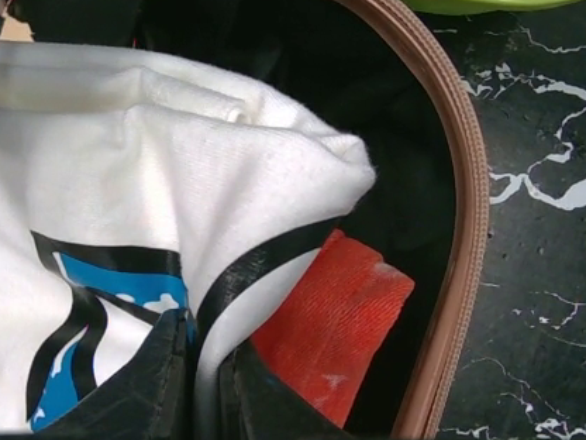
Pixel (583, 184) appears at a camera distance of 31.5 centimetres.
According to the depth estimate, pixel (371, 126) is 24.5 centimetres from the camera.
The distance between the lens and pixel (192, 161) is 12.3 centimetres.
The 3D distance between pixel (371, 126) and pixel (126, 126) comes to 12.9 centimetres.
